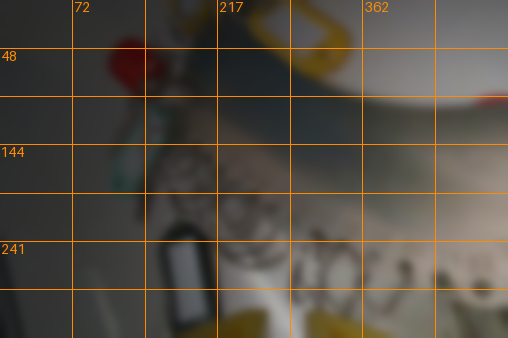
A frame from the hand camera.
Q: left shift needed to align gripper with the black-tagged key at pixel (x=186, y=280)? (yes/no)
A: yes
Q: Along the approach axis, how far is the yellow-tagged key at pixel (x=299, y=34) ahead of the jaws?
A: approximately 9.8 cm
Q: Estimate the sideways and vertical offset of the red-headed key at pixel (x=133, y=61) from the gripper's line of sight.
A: 7.6 cm left, 3.1 cm up
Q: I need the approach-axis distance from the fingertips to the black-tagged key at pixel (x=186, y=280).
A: approximately 5.6 cm
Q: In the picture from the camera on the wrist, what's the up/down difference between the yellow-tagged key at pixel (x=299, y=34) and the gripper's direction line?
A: 4.9 cm up
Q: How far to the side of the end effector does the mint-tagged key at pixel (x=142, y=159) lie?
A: 6.5 cm left
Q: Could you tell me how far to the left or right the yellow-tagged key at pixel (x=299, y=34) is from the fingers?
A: 0.5 cm right
